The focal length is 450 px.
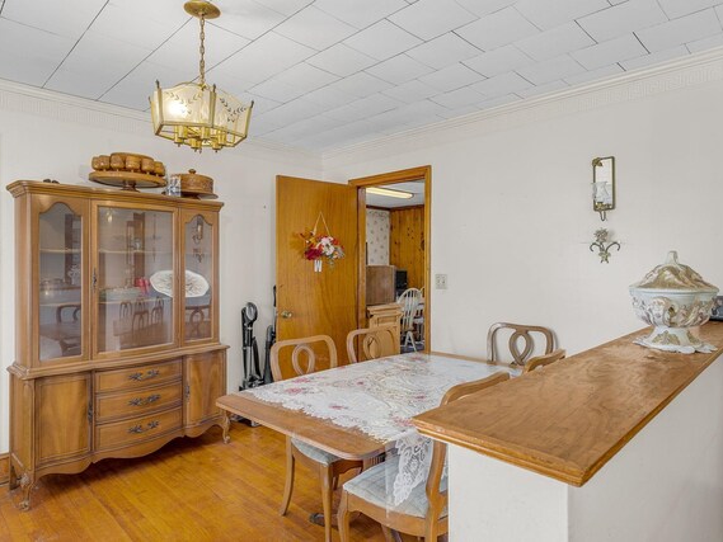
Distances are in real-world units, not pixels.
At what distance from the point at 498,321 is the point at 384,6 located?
2125 millimetres

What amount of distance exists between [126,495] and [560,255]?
295 cm

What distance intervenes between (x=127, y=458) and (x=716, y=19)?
4.05 meters

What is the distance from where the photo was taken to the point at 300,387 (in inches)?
83.7

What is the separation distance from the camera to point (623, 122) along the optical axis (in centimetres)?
261

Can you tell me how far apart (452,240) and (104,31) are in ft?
8.12

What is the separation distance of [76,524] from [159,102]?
2.11 meters

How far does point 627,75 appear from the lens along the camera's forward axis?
2.55m

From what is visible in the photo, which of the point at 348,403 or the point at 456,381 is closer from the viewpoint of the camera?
the point at 348,403

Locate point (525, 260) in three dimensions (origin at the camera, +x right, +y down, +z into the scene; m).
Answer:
(1.10, -0.07, 3.01)

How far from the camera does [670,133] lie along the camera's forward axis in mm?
2456

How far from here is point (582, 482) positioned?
2.00 feet

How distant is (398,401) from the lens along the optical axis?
1928 millimetres

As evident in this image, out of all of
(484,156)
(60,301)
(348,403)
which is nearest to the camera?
(348,403)

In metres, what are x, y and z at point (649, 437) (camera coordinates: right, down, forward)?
(0.63, 0.36, 0.98)

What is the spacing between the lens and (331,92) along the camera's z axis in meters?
2.86

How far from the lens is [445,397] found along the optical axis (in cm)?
134

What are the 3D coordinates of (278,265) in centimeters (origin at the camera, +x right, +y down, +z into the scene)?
(-68, -4, 369)

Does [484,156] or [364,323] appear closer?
[484,156]

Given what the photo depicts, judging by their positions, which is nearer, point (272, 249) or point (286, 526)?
point (286, 526)

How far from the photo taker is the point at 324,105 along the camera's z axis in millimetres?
3111

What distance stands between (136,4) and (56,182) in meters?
1.40

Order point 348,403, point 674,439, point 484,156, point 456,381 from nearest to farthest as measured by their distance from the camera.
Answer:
point 674,439 < point 348,403 < point 456,381 < point 484,156
